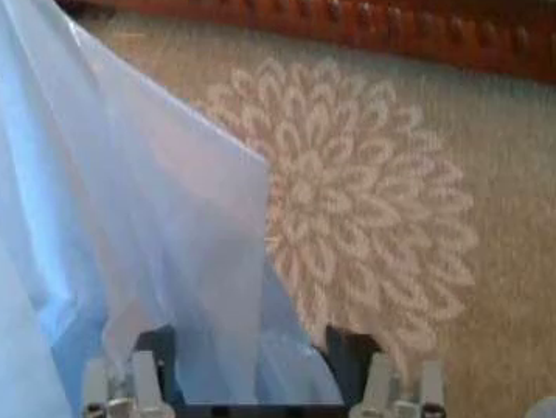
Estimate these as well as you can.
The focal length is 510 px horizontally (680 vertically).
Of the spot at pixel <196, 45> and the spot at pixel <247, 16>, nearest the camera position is the spot at pixel <247, 16>.
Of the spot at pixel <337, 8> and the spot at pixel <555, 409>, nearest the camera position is the spot at pixel <555, 409>.
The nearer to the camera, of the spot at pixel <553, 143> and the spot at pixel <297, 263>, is the spot at pixel <297, 263>.
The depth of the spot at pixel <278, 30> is 0.728 m.
